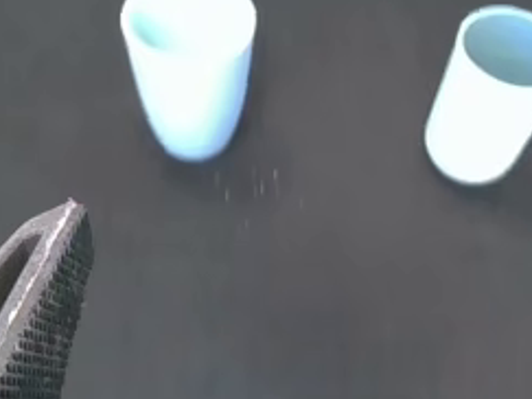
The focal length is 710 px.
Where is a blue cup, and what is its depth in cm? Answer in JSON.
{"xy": [189, 12], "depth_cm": 44.5}
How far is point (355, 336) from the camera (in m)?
0.427
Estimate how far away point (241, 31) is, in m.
0.428
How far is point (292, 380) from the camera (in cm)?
40.9
